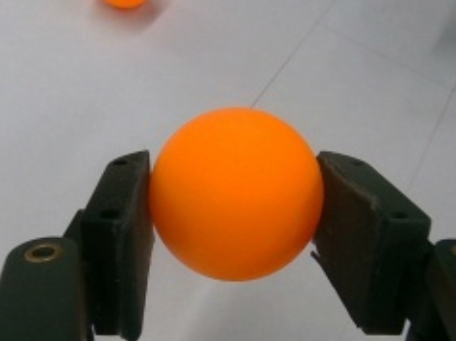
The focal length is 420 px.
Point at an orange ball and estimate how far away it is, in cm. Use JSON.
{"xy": [236, 179], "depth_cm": 9.3}
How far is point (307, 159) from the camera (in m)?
0.099
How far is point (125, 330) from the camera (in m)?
0.087
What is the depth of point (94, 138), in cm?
20.8
